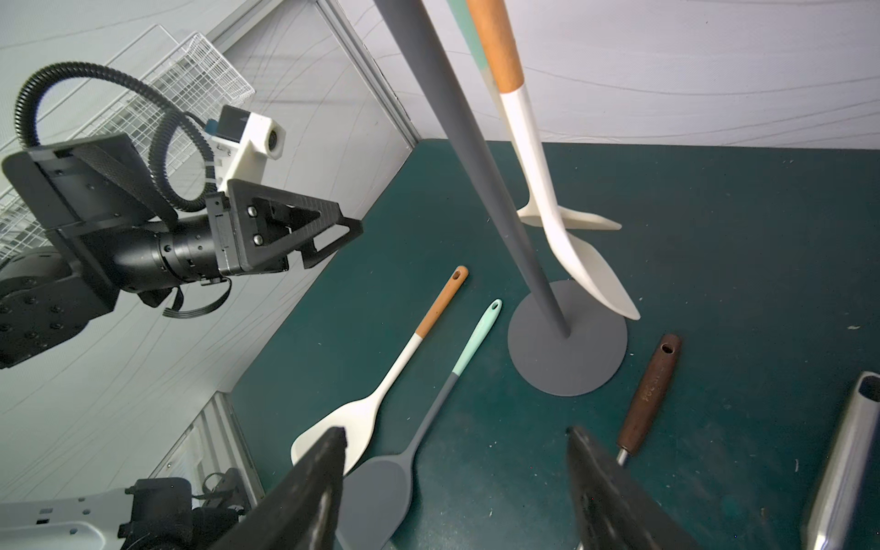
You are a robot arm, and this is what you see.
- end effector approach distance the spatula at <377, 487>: 16.4 centimetres
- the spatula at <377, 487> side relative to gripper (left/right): left
